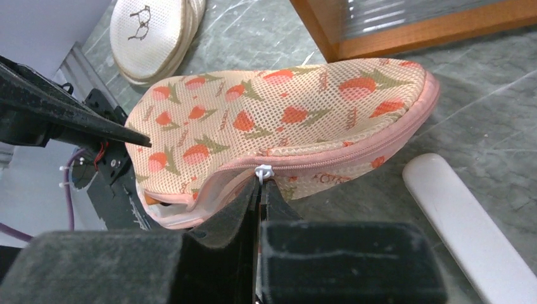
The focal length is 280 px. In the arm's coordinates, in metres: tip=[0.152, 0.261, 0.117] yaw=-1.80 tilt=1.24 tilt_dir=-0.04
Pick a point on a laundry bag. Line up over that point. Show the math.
Laundry bag: at (285, 120)
Going straight down, the gripper lands at: (327, 207)
Gap right in the image ≈ -0.007 m
Gap up in the image ≈ 0.058 m
Image right, in the arm's axes = (cos(yaw), sin(yaw)) = (cos(-1.80), sin(-1.80)) = (-0.227, -0.974)
Image up, in the arm's axes = (-sin(yaw), cos(yaw)) = (0.974, -0.227)
Move = gap right · image right + gap up · image up = -0.007 · (-0.227, -0.974) + 0.058 · (0.974, -0.227) = (0.058, -0.006) m
New position = tip + move = (0.152, 0.261) + (0.058, -0.006) = (0.210, 0.255) m
Distance to move = √(0.058² + (-0.006)²) = 0.058 m
Lined up already (within 0.02 m)? 0.058 ≥ 0.02, so no
